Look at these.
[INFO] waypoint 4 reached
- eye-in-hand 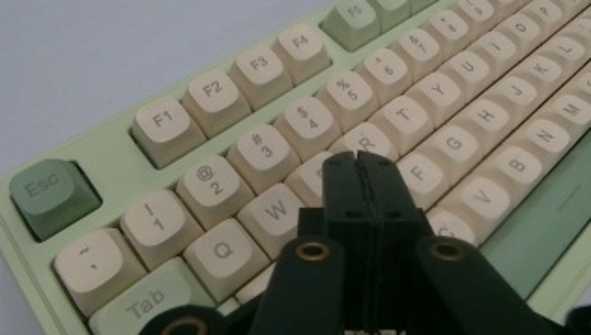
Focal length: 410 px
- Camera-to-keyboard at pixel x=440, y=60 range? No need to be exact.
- about 16 cm
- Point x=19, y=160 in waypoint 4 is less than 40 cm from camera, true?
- yes
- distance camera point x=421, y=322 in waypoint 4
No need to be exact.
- about 7 cm
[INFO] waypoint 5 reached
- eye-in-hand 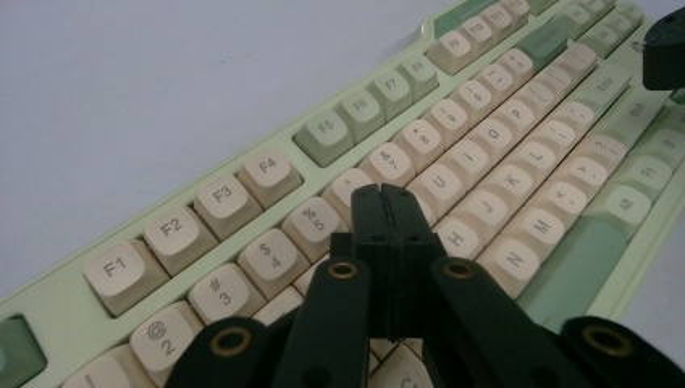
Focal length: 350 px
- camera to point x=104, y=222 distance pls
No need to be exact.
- about 15 cm
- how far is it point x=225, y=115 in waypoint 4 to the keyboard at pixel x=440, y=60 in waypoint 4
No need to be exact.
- about 9 cm
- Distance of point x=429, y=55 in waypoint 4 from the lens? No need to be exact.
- about 15 cm
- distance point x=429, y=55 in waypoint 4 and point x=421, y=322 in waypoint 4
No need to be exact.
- about 11 cm
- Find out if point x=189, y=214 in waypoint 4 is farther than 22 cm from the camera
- no
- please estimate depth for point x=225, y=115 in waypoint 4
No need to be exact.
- about 14 cm
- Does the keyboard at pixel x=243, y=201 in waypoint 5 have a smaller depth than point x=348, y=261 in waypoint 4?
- no
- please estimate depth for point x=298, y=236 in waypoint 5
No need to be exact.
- about 12 cm
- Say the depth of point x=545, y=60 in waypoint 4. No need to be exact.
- about 16 cm
